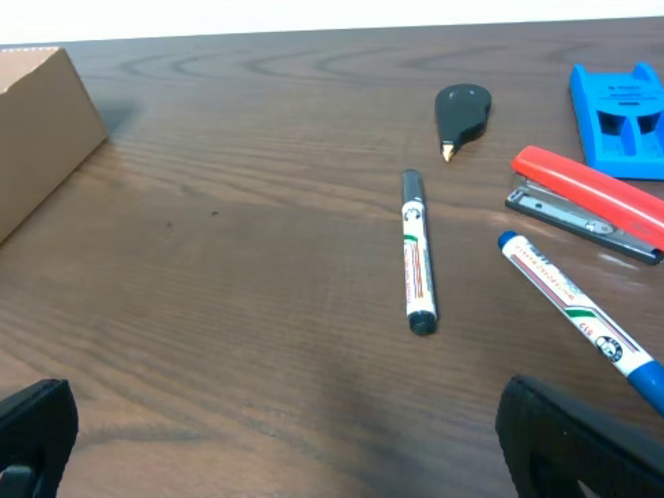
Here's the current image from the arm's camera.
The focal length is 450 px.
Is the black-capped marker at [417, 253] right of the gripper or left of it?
right
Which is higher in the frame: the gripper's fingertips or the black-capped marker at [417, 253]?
the black-capped marker at [417, 253]
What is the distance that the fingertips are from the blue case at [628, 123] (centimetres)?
34.7
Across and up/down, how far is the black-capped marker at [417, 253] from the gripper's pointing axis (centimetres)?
8.1 to the right and 4.7 down
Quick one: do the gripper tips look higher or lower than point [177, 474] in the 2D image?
higher
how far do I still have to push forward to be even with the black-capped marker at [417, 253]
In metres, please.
0.177
